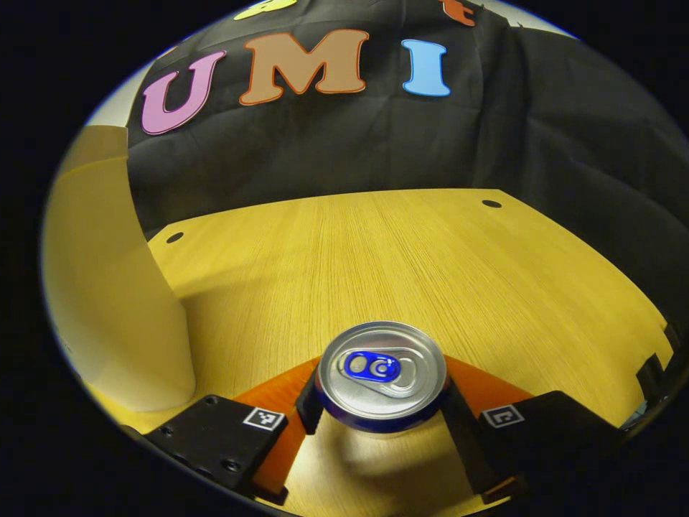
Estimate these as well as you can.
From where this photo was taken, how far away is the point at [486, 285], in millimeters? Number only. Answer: 237
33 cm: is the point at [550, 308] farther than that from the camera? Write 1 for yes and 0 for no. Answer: 0
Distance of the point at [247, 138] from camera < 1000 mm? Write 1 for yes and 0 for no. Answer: 1
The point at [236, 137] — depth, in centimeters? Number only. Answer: 48.1
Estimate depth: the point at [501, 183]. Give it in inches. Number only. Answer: 23.6
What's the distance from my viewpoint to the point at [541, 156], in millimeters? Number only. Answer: 430
